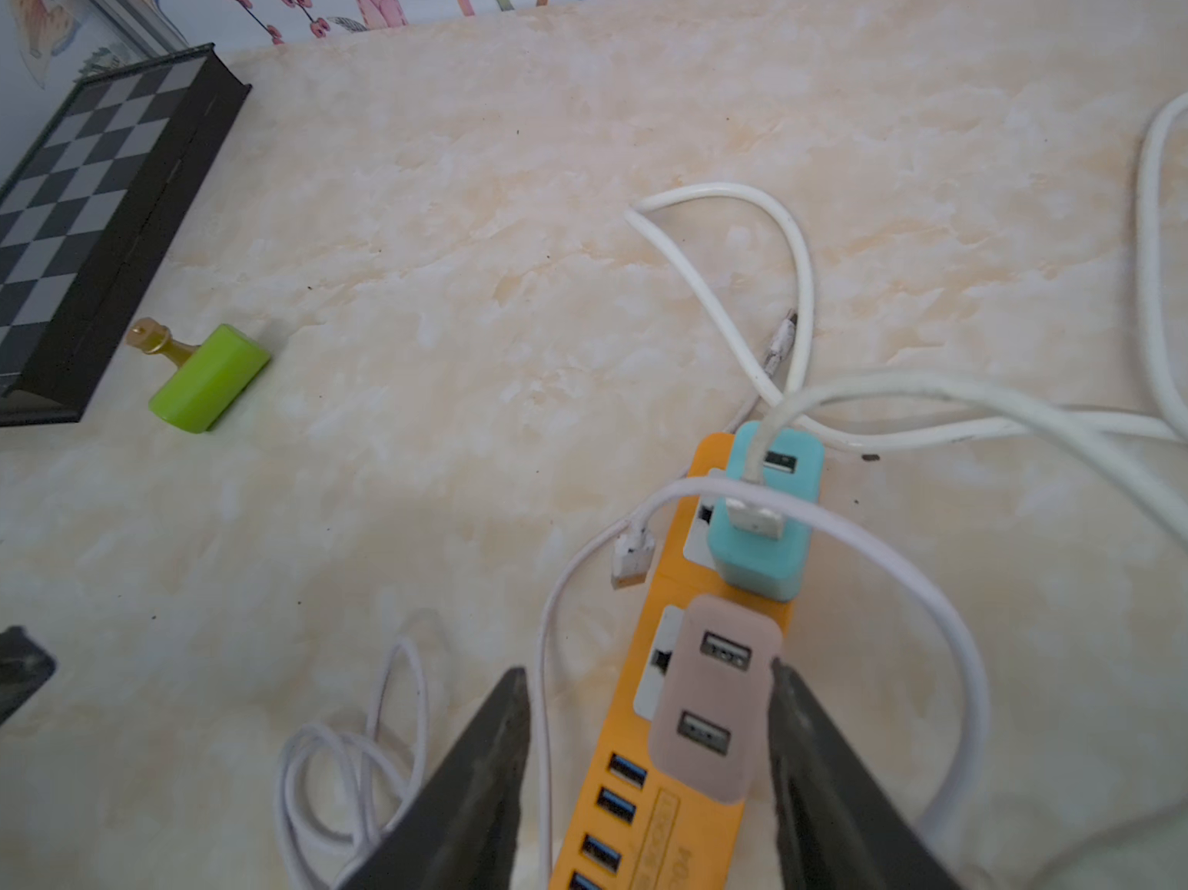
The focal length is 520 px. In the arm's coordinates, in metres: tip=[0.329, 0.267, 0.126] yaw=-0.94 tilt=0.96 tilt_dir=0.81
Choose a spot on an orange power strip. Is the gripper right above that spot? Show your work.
Orange power strip: pixel (652, 834)
Where the gripper would land: (685, 703)
Gap right in the image ≈ -0.017 m
Gap up in the image ≈ -0.031 m
Image right, in the arm's axes = (cos(yaw), sin(yaw)) = (cos(-0.94), sin(-0.94)) = (0.590, -0.808)
Image up, in the arm's axes = (-sin(yaw), cos(yaw)) = (0.808, 0.590)
Move = gap right × image right + gap up × image up = -0.017 × (0.590, -0.808) + (-0.031) × (0.808, 0.590) = (-0.035, -0.005) m
Goal = tip + move = (0.329, 0.267) + (-0.035, -0.005) = (0.294, 0.262) m
Length of the move = √((-0.035)² + (-0.005)²) = 0.035 m
Lined up (within 0.02 m)? 0.035 ≥ 0.02, so no
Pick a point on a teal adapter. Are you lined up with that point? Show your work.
Teal adapter: pixel (759, 561)
Where the gripper would land: (685, 703)
Gap right in the image ≈ 0.020 m
Gap up in the image ≈ 0.032 m
Image right, in the arm's axes = (cos(yaw), sin(yaw)) = (cos(-0.94), sin(-0.94)) = (0.590, -0.808)
Image up, in the arm's axes = (-sin(yaw), cos(yaw)) = (0.808, 0.590)
Move = gap right × image right + gap up × image up = 0.020 × (0.590, -0.808) + 0.032 × (0.808, 0.590) = (0.038, 0.003) m
Goal = tip + move = (0.329, 0.267) + (0.038, 0.003) = (0.367, 0.270) m
Length of the move = √(0.038² + 0.003²) = 0.038 m
Lined up (within 0.02 m)? 0.038 ≥ 0.02, so no
